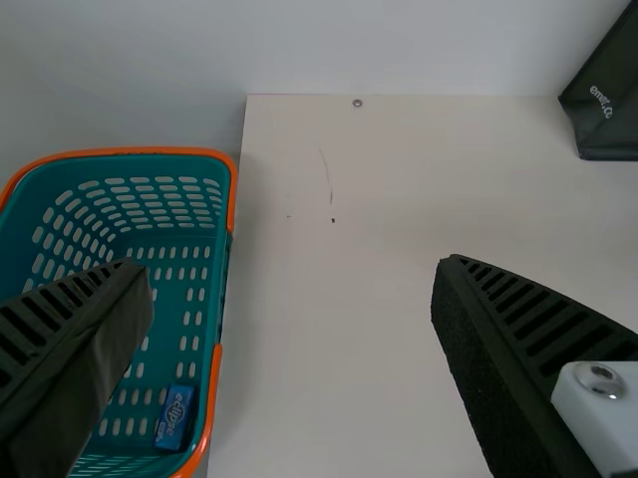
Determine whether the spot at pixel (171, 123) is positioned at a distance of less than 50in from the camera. yes
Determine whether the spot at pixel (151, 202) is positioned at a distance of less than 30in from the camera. yes
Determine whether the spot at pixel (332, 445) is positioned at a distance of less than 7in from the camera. no
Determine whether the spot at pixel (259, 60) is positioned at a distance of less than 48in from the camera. yes
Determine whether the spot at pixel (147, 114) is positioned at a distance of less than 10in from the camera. no
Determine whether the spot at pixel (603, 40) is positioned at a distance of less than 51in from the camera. yes
